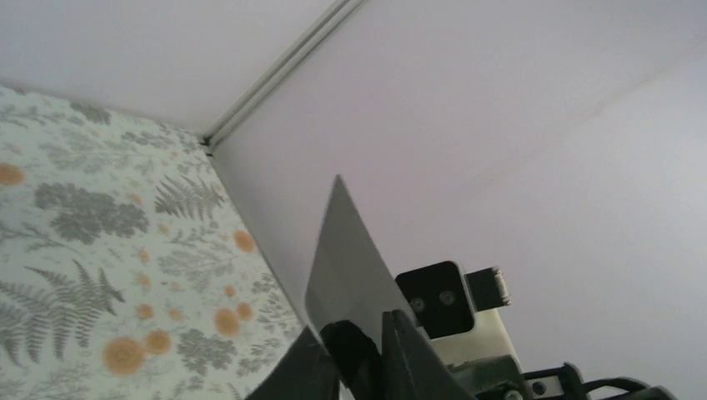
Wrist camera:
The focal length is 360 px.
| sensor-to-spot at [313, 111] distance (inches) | 28 |
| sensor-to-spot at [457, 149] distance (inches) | 24 |
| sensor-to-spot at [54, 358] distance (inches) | 13 |
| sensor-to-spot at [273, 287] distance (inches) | 25 |
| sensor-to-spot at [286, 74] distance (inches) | 29 |
